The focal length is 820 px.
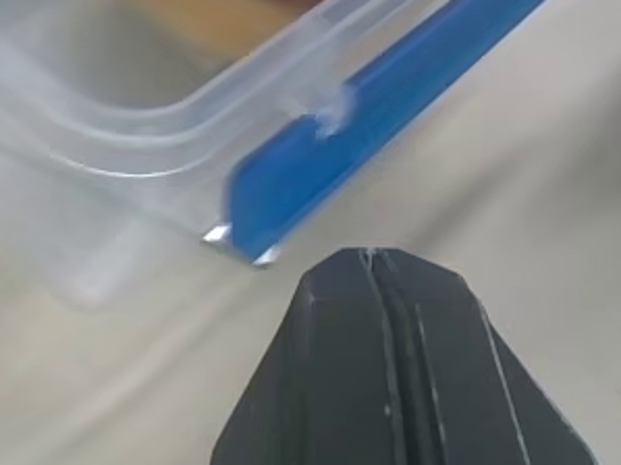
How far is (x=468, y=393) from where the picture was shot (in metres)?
0.067

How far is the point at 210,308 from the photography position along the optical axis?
183 mm

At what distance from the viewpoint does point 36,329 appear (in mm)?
173

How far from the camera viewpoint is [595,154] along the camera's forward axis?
24.3cm

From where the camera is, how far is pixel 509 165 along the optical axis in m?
0.231

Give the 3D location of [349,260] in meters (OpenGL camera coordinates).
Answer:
(0.004, -0.003, -0.084)

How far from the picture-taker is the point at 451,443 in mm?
62

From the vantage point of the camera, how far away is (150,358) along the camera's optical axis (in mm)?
176

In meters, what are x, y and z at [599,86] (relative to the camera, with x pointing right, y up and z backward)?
(0.090, 0.046, -0.254)

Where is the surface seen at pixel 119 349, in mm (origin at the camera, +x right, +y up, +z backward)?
(-41, -25, -175)

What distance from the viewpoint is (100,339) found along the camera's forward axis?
175mm

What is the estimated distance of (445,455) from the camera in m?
0.061

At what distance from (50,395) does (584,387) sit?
0.128 meters
